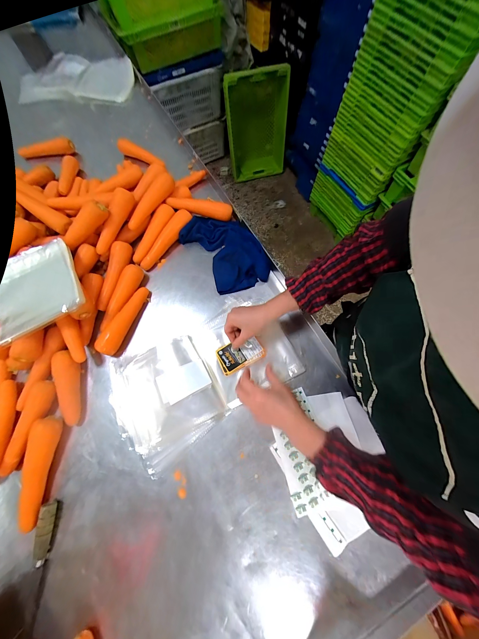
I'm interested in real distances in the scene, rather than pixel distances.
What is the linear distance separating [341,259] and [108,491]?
0.651 m

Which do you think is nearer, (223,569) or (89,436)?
(223,569)

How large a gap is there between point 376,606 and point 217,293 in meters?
0.676

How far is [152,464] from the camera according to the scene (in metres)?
0.472

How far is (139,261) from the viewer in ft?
2.018

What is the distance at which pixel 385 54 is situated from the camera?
158.0cm

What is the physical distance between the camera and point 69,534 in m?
0.443

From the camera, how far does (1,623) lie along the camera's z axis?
1.265ft

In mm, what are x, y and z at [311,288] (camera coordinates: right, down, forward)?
(134, -58, 412)

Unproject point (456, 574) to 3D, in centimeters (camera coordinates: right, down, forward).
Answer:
(22.7, 26.7, 23.2)

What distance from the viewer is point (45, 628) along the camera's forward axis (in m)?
0.400

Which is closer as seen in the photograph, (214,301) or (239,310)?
(239,310)

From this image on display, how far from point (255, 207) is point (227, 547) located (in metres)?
2.227

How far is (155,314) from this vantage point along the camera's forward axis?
58.5 centimetres

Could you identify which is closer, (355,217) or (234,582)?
(234,582)

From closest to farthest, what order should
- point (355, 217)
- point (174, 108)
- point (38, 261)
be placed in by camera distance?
1. point (38, 261)
2. point (355, 217)
3. point (174, 108)

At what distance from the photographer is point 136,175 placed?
649 mm

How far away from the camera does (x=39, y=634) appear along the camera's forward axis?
39.7cm

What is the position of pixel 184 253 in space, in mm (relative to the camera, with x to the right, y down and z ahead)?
(-159, -190, 641)

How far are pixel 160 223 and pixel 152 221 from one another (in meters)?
0.022

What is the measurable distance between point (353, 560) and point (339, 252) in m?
0.569

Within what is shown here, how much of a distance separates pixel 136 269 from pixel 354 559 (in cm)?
78.1

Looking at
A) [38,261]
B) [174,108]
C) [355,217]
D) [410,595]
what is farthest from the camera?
[174,108]
